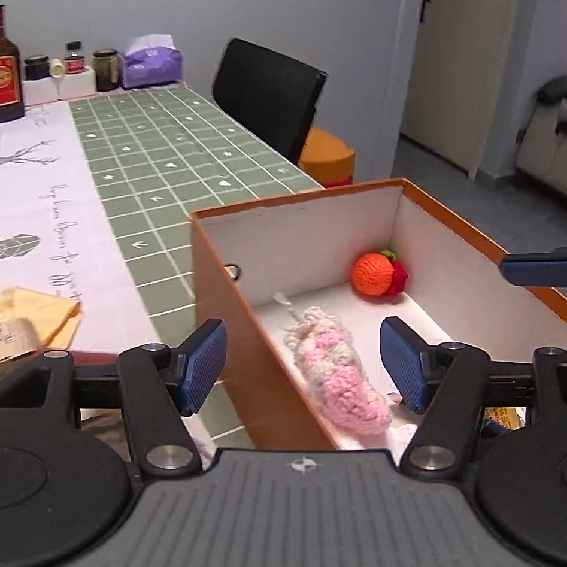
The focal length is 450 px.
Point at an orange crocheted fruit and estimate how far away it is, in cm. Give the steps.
Pixel: (372, 276)
Endpoints: (365, 295), (379, 253)
Apparent span = √((379 − 365)² + (295 − 253)²) = 44 px
True span ≈ 4.4 cm
Distance = focal length × true span ÷ apparent span = 450 × 4.4 ÷ 44 = 45.0 cm
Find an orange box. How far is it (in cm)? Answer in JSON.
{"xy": [295, 246], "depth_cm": 39.7}
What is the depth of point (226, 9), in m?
1.115
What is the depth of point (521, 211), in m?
2.252
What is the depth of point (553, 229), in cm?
212.7
